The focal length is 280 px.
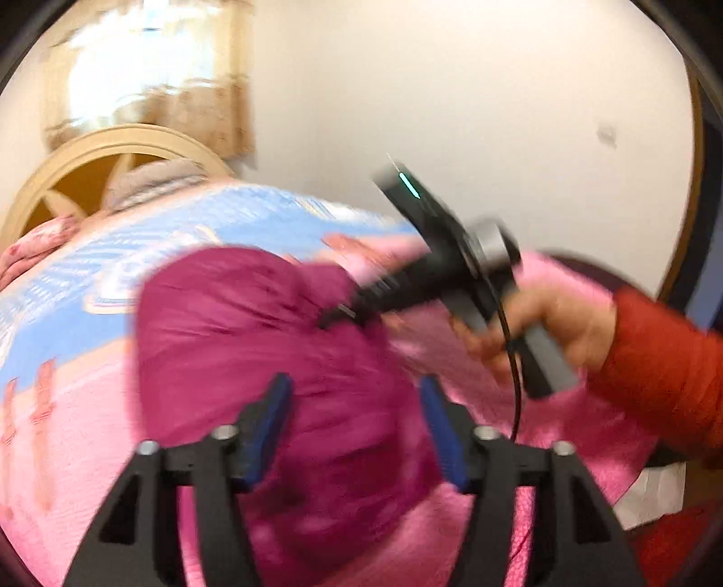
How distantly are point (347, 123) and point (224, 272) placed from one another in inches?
72.23

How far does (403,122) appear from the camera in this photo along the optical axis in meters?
1.297

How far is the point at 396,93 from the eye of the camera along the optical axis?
1.223 metres

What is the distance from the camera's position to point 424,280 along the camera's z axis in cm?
18.6

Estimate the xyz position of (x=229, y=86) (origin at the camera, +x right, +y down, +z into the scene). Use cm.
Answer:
(-83.6, -150.0, 127.2)

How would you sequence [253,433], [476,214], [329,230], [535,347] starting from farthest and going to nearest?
[476,214] → [329,230] → [535,347] → [253,433]

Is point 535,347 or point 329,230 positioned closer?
point 535,347

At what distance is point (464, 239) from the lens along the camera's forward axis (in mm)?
168

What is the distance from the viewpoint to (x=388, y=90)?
1243 mm

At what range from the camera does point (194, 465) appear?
2.40 inches

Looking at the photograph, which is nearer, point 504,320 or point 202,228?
point 504,320

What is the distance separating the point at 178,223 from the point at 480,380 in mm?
834

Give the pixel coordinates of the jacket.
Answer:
(253, 342)

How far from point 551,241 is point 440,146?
2.425 feet

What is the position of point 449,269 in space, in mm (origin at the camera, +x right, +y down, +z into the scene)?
(64, -26, 175)

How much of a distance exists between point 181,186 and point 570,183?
186.6cm

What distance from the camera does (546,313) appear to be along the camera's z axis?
16.7 cm

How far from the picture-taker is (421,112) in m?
1.190
